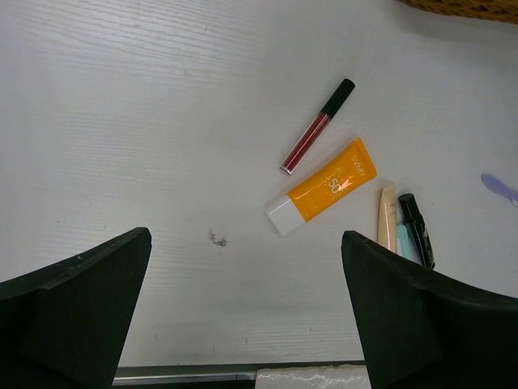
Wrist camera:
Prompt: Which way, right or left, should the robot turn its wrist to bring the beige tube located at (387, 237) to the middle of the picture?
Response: Right.

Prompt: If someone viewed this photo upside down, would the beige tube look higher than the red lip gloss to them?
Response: Yes.

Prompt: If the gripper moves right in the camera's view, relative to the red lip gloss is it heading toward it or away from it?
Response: Toward it.

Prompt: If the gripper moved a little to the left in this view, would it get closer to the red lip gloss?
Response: No.

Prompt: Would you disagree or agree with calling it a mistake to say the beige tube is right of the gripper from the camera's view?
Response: Disagree.

